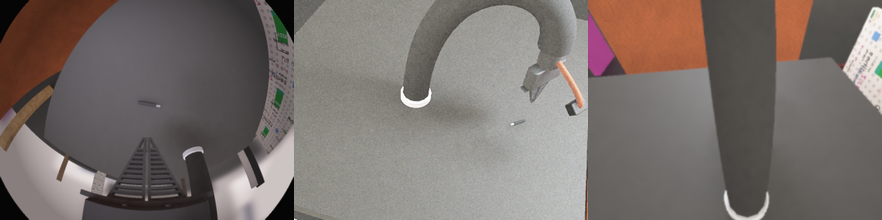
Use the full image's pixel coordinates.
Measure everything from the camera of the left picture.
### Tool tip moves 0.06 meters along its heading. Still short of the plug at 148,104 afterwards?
Yes.

